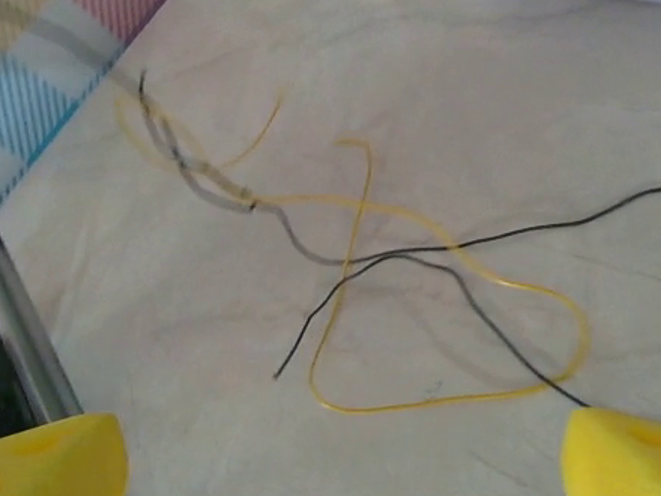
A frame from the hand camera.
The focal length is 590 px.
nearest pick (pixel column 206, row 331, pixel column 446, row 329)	Pixel column 446, row 329.
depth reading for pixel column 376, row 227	33 cm.
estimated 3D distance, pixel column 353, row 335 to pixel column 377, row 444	6 cm.
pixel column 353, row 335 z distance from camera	31 cm.
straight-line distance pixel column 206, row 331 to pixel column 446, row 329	16 cm.
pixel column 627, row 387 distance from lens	23 cm.
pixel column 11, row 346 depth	49 cm.
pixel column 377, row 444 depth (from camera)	28 cm.
